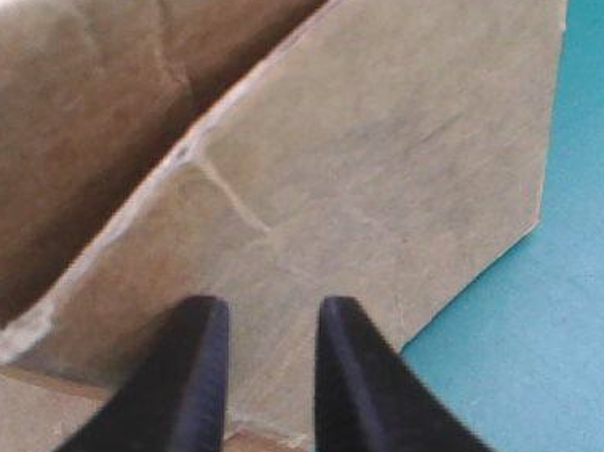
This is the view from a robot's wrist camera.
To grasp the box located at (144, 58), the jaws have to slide left.
